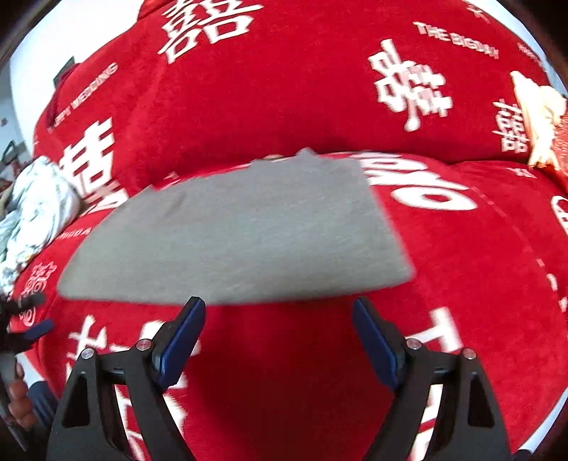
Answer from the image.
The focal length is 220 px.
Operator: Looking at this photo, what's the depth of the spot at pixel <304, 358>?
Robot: 11.3 centimetres
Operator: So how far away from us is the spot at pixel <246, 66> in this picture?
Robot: 31.0 centimetres
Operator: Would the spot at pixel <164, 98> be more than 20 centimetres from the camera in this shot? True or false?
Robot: true
